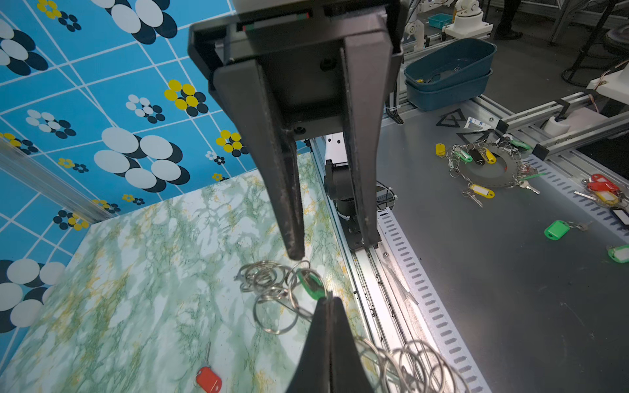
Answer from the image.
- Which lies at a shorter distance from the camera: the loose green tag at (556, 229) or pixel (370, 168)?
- Weighing the loose green tag at (556, 229) against pixel (370, 168) for camera distance, the nearer is pixel (370, 168).
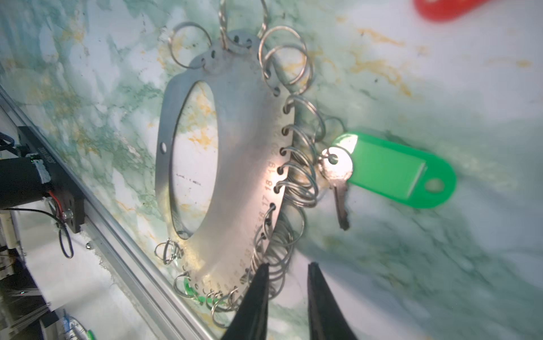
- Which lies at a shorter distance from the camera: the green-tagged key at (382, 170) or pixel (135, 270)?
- Weighing the green-tagged key at (382, 170) against pixel (135, 270) for camera distance, the nearer is the green-tagged key at (382, 170).
